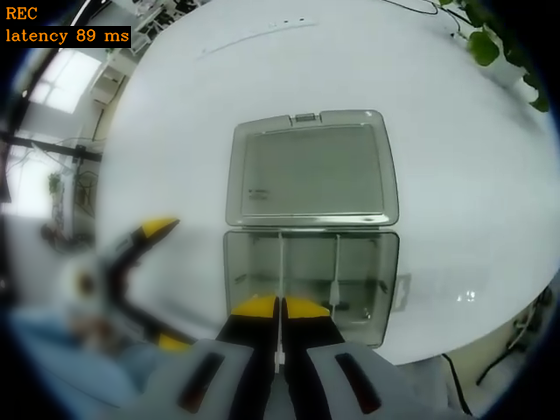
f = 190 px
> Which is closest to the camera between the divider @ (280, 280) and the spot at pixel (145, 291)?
divider @ (280, 280)
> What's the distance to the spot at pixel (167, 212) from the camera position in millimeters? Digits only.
265
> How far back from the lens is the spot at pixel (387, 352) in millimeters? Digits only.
160
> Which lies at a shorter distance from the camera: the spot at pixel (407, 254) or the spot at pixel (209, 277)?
spot at pixel (407, 254)
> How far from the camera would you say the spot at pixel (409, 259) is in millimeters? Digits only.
164
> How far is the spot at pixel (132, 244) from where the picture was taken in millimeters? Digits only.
173
